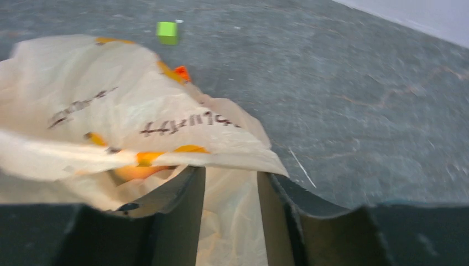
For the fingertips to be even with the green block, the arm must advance 28 centimetres.
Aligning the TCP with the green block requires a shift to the left.
